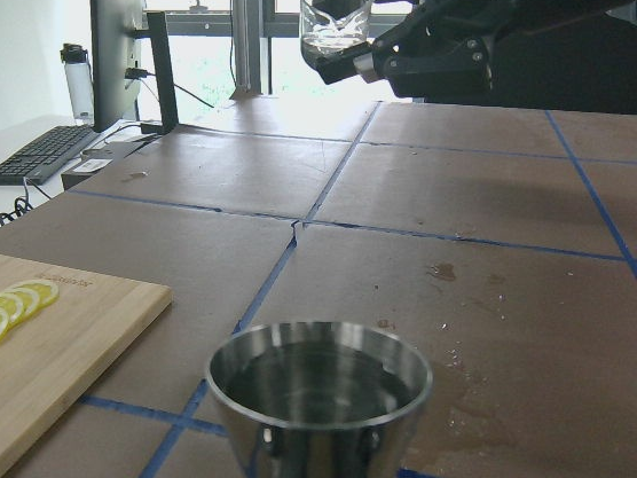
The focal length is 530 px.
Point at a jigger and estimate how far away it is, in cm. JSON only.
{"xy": [320, 400], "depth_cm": 13.4}
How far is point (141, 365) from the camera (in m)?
0.475
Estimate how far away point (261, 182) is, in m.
0.881
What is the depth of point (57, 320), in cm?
50.6
